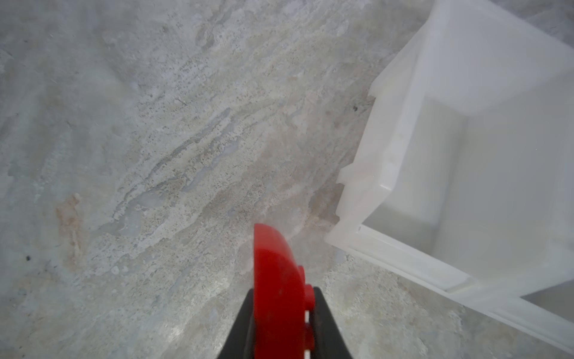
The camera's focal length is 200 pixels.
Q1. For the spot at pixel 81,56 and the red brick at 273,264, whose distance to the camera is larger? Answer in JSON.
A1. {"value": "spot at pixel 81,56"}

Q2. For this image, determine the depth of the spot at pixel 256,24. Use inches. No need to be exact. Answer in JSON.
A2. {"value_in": 8}

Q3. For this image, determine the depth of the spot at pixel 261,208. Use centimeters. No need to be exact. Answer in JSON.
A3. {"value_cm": 18}

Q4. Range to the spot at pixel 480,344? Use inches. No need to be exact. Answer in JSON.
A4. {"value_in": 8}

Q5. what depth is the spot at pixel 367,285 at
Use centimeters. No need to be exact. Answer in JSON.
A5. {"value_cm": 19}

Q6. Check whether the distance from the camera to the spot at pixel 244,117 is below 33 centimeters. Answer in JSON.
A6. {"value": true}

